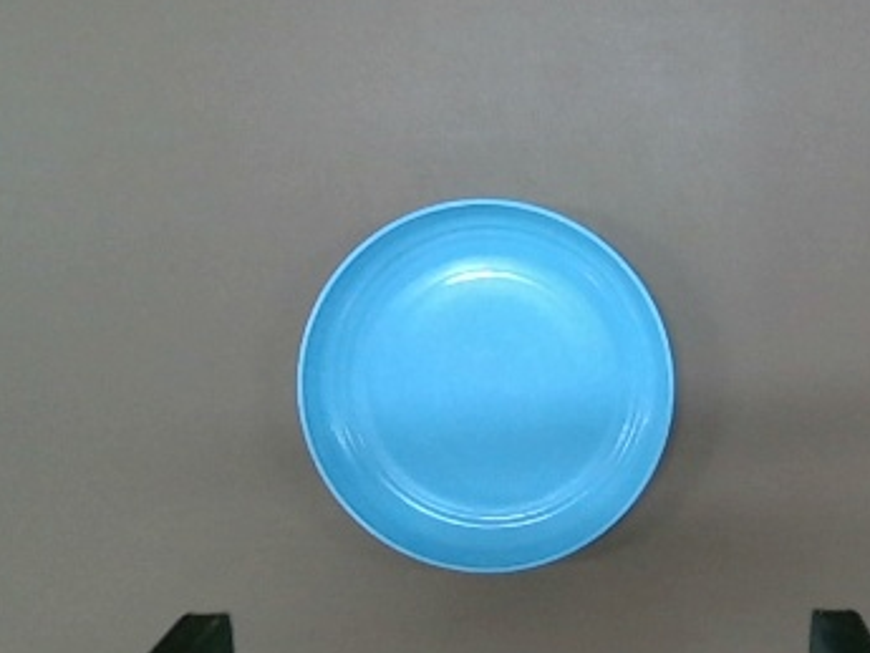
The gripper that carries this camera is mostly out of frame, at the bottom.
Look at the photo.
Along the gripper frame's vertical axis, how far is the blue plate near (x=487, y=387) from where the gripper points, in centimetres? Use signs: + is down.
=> 3.7
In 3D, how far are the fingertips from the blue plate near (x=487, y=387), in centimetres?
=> 36.8
